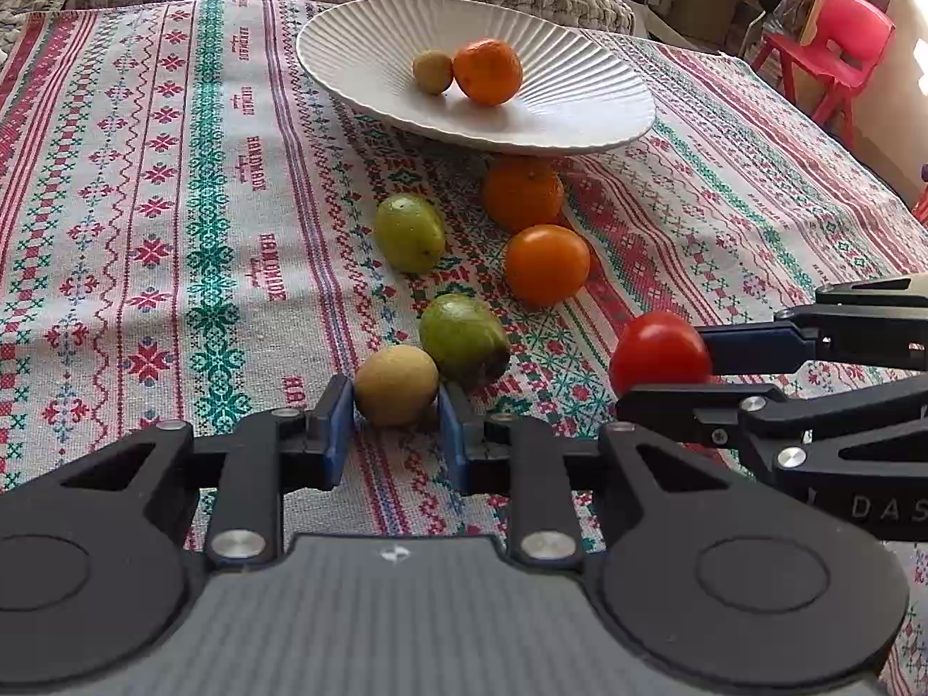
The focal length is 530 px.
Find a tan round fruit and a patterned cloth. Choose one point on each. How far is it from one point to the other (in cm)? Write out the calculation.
Tan round fruit: pixel (396, 381), depth ≈ 15.0 cm
Patterned cloth: pixel (149, 237), depth ≈ 20.5 cm
Offset across the image ≈ 11.3 cm
Depth offset = 20.5 − 15.0 = 5.5 cm
Total distance = √(offset across the image² + depth offset²) = √(11.3² + 5.5²) = 12.6 cm
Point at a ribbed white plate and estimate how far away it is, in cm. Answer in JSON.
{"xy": [580, 100], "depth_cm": 30.2}
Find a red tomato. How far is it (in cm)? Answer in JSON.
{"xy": [659, 346], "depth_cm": 15.0}
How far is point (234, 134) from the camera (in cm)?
25.7
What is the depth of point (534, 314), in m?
0.204
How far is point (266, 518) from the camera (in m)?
0.067
